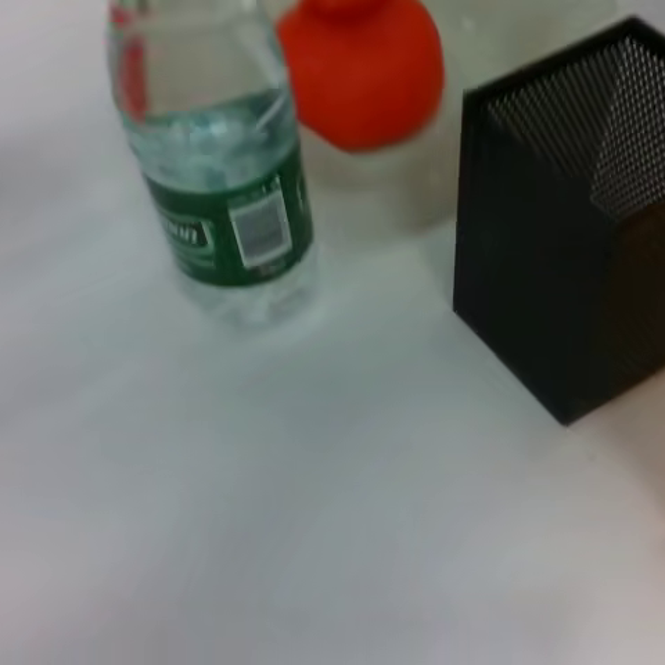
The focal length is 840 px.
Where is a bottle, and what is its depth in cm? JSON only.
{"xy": [198, 69], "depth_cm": 26.2}
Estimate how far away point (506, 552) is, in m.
0.29
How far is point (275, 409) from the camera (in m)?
0.33
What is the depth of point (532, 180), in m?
0.25
